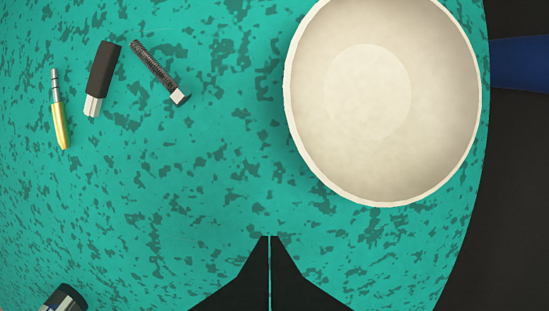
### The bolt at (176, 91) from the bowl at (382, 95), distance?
5 inches.

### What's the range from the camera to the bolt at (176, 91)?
5 inches.

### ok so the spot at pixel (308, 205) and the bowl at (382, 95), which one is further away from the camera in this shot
The spot at pixel (308, 205).

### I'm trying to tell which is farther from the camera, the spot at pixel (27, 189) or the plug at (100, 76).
The spot at pixel (27, 189).

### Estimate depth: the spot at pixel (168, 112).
6 inches.

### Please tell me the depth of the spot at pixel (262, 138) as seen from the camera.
6 inches.

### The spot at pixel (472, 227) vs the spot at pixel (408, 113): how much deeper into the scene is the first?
10 inches.

